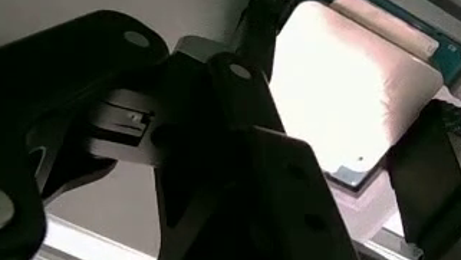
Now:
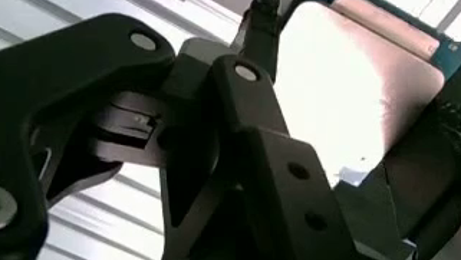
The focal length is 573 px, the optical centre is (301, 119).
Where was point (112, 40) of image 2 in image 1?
on the gripper
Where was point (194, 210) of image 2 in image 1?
on the gripper
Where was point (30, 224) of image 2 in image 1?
on the gripper
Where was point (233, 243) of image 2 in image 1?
on the gripper
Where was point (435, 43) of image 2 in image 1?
moved
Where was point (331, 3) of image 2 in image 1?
moved
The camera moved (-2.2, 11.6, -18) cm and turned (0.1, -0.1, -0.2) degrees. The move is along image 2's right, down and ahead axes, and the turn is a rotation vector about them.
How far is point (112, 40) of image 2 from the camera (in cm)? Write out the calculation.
Same point in image 1: it moves with the camera, so can't triangulate
Depth ≈ 10.1 cm
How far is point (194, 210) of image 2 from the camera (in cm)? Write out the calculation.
Same point in image 1: it moves with the camera, so can't triangulate
Depth ≈ 9.9 cm
